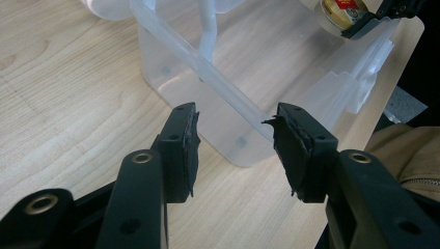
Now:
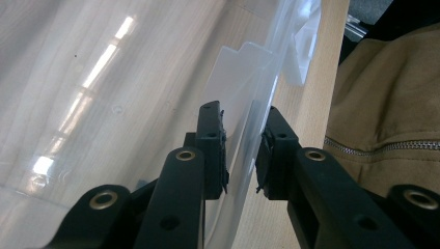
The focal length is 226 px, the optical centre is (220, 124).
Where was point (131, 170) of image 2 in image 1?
[239, 129]
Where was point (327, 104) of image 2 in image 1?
[364, 143]
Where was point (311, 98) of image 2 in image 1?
[355, 135]
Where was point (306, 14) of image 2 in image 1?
[372, 71]
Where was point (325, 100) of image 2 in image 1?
[364, 140]
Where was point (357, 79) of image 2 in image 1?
[389, 141]
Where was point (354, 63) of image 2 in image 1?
[389, 133]
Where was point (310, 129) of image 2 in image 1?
hidden
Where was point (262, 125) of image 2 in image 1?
[339, 109]
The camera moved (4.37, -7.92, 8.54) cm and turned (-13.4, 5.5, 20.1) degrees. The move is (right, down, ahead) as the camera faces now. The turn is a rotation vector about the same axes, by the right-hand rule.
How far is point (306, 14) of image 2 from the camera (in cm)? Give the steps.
In image 1: (372, 71)
Lens distortion: small
Corrected for the turn = (372, 71) rotated by (13.4, -5.5, -20.1) degrees = (320, -34)
Disparity in y = -34 - 14 = -48 px
Pixels from centre = -34 - 124 = -158 px
Depth = (focal length · move down - pixels from centre · move ahead) / disparity = (226 · (-7.92) - (-158) · 8.54) / (-48) = (-1789.92 - (-1349.32)) / (-48) = -440.6 / (-48) = 9.2 cm
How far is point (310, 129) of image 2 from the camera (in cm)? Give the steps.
In image 1: hidden, so can't triangulate
Depth ≈ 20.2 cm
